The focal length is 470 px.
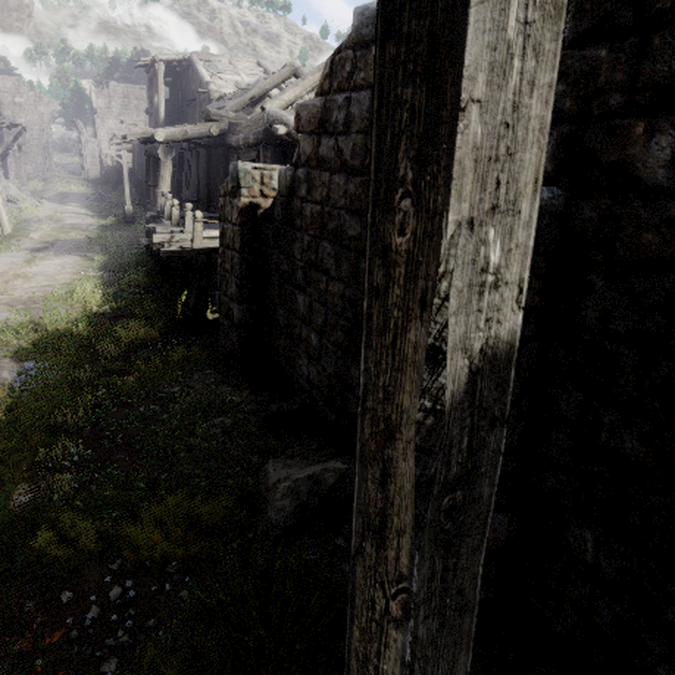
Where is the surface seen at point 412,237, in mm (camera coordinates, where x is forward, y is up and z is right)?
(1061, 229, 170)

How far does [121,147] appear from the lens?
51.6 meters

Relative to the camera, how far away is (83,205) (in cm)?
3745

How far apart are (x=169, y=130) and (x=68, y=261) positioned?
256 inches

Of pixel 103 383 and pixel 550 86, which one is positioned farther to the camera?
pixel 103 383

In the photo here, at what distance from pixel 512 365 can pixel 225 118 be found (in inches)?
685

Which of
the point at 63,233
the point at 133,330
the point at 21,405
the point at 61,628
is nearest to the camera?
the point at 61,628

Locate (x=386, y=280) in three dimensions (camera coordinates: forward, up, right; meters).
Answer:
(1.17, 0.15, 0.12)

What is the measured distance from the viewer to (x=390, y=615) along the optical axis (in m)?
1.38

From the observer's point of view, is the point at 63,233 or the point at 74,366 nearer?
the point at 74,366

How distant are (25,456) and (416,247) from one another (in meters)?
6.20

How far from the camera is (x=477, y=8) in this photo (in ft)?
2.77

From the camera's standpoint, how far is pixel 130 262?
1737 centimetres

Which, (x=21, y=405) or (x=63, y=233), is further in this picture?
(x=63, y=233)

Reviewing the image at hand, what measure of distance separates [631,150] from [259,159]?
11.6m

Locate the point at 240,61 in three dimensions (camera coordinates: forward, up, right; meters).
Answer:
(31.04, 19.06, -6.68)

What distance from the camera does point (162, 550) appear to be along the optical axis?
4.33 meters

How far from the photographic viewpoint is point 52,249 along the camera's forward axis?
20.2m

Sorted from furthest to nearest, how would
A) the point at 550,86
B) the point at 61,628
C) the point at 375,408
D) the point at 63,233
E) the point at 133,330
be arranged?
the point at 63,233 > the point at 133,330 > the point at 61,628 > the point at 375,408 > the point at 550,86

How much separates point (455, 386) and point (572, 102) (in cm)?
250

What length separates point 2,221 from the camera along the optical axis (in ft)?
82.7

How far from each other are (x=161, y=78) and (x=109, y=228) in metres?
10.6

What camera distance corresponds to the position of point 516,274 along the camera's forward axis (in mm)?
1124
